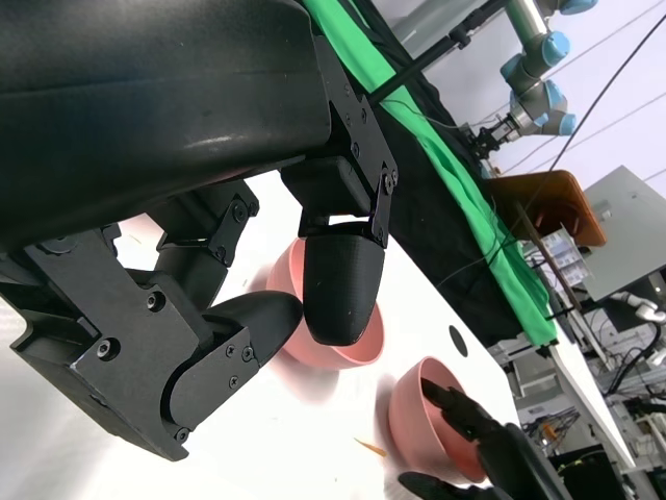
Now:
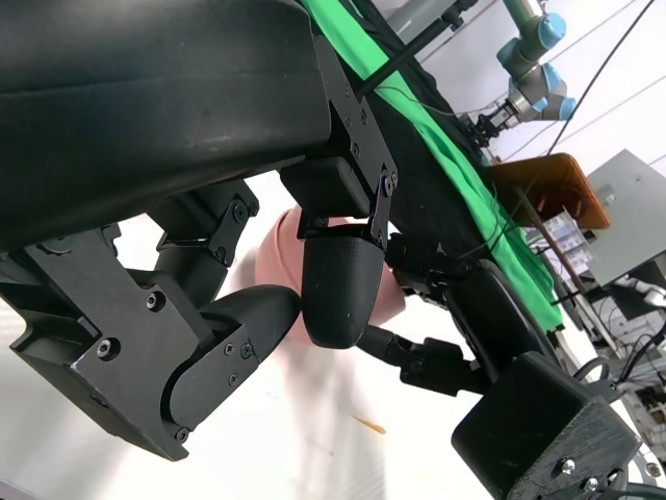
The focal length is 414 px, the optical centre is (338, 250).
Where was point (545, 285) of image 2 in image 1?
[541, 300]
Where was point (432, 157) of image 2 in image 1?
[434, 171]
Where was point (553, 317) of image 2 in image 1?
[547, 331]
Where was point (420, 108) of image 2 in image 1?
[424, 121]
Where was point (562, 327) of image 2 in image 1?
[556, 342]
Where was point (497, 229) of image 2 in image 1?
[496, 244]
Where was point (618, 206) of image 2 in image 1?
[614, 223]
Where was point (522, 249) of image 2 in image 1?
[519, 263]
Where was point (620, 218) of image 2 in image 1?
[616, 234]
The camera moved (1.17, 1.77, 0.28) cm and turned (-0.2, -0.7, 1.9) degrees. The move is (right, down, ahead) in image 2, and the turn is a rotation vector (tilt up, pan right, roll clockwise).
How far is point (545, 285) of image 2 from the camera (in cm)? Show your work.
In image 1: (541, 300)
Lens distortion: small
With the camera's turn undone = (541, 300) rotated by (0.2, 0.7, -1.9) degrees = (549, 292)
Parallax in y = 292 - 285 = 7 px, too small to triangulate
Depth by eye ≈ 113.7 cm
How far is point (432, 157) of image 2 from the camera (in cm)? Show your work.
In image 1: (434, 171)
Lens distortion: small
With the camera's turn undone = (434, 171) rotated by (0.2, 0.7, -1.9) degrees = (437, 166)
Parallax in y = 166 - 157 = 9 px, too small to triangulate
Depth by eye ≈ 87.7 cm
